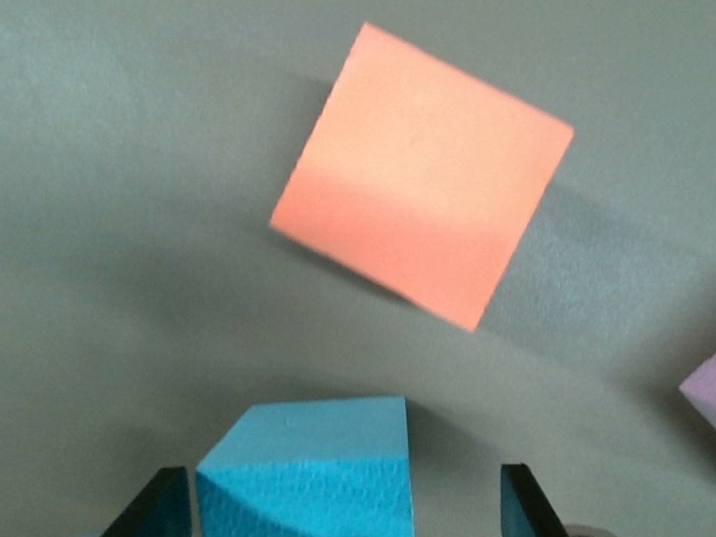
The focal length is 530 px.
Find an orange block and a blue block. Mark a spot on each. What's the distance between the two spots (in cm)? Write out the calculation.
Orange block: at (425, 169), depth ≈ 13.7 cm
Blue block: at (303, 488), depth ≈ 13.3 cm
Gap in the image plane ≈ 8.7 cm
Depth gap = 13.7 - 13.3 = 0.4 cm
Distance = √(gap in the image plane² + depth gap²) = √(8.7² + 0.4²) = 8.7 cm
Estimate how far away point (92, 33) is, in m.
0.196
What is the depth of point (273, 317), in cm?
20.0
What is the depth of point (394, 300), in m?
0.198
